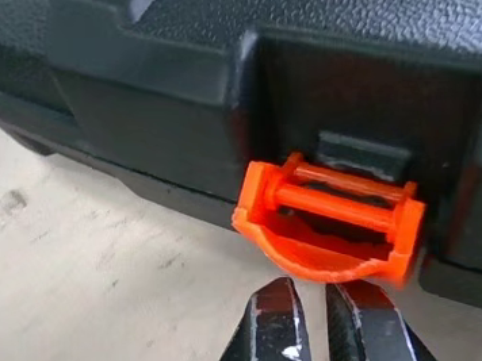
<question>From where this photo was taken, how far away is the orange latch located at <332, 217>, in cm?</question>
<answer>The depth is 8.3 cm.</answer>
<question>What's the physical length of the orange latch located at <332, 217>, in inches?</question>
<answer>My estimate is 1.1 in.</answer>
